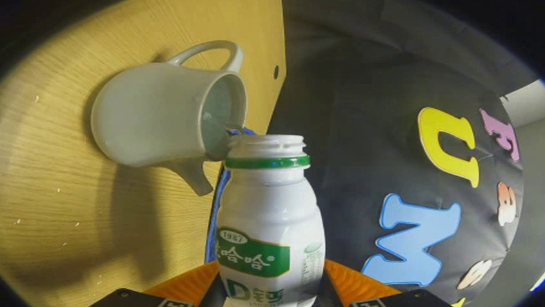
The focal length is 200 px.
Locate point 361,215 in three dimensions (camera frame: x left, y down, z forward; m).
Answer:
(-0.232, 0.164, 0.438)

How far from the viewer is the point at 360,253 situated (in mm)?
409

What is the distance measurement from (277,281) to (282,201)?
0.047 metres

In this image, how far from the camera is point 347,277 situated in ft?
0.299

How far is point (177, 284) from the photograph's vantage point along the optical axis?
78mm

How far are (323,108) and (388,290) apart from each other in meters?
0.551

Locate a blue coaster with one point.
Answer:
[215,208]

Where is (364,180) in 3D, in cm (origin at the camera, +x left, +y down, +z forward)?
(-24.4, 6.8, 46.8)

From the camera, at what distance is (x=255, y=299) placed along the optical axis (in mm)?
78

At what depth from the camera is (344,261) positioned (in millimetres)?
404

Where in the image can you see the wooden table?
(39, 195)

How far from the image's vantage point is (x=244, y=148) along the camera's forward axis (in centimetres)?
8.8

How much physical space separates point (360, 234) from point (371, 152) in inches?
9.95

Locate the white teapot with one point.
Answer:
(162, 120)

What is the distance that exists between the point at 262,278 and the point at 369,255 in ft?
1.589

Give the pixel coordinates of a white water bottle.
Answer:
(268, 234)

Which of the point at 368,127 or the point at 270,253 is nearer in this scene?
the point at 270,253

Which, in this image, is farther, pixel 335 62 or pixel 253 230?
pixel 335 62

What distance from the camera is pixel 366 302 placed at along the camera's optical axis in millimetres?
55

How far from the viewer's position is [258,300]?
3.06 inches
